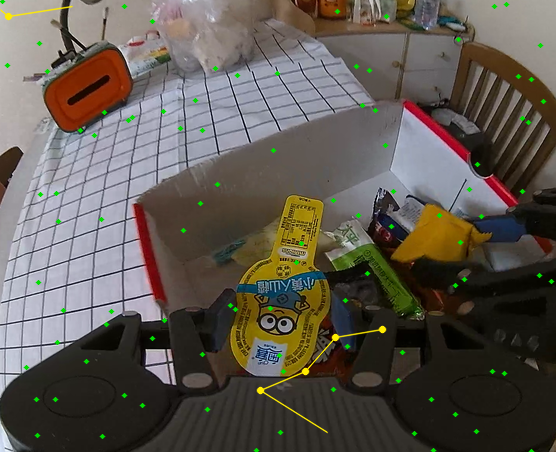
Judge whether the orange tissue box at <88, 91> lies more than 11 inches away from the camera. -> yes
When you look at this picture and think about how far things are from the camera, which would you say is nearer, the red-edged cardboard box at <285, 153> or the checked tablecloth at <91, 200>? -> the red-edged cardboard box
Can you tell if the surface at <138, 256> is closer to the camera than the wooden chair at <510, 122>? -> yes
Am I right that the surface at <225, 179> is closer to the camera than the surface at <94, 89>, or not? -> yes
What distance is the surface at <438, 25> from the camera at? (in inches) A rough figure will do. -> 26 inches
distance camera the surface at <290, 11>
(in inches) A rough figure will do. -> 26 inches
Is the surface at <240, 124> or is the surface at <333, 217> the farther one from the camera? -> the surface at <240, 124>
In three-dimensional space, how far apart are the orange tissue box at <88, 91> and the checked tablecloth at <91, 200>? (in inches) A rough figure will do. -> 10 inches
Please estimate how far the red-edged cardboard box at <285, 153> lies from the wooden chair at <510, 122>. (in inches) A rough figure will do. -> 34 inches
